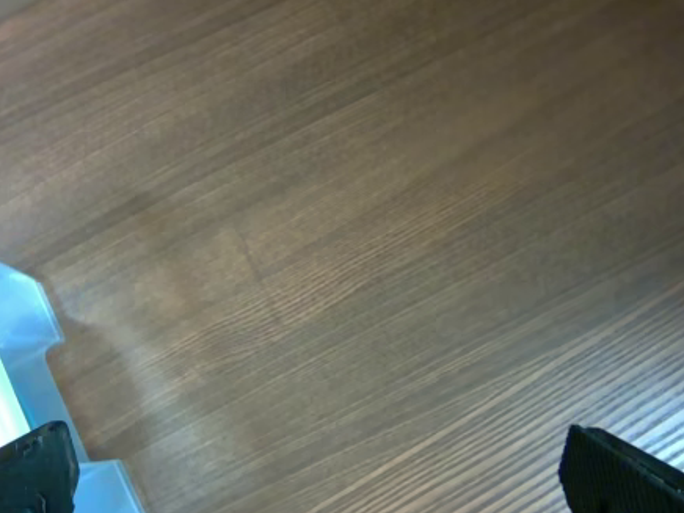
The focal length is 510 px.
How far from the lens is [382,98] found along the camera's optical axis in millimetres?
429

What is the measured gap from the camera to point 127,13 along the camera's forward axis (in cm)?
45.9

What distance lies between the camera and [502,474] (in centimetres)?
36.0

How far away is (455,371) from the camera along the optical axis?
14.85 inches

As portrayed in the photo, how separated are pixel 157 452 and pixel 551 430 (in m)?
0.288

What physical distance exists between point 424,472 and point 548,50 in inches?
13.95

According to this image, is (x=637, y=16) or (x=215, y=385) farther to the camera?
(x=637, y=16)

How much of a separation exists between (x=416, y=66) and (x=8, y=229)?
37.0 centimetres

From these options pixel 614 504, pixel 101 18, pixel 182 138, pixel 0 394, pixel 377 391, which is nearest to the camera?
pixel 614 504

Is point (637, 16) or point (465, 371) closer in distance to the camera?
point (465, 371)

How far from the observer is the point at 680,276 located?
38.5 cm

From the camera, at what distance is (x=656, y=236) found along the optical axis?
1.289 feet

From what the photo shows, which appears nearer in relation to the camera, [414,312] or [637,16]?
[414,312]

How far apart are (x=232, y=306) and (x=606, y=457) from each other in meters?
0.339

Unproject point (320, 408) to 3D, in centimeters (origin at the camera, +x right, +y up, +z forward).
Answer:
(-1.6, -11.3, 37.5)

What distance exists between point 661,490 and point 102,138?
46.0 centimetres

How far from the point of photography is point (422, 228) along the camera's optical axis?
0.403m

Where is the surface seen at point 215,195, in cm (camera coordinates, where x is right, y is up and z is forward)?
(-10.4, 5.0, 41.7)

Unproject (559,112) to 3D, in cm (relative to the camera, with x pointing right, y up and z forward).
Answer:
(17.7, 11.8, 41.9)

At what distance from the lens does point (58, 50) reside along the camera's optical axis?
45.3 cm

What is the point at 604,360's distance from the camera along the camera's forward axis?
37.4cm

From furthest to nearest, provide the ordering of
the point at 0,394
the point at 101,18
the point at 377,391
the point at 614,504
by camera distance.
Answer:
the point at 101,18, the point at 377,391, the point at 0,394, the point at 614,504

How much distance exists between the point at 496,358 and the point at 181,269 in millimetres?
253
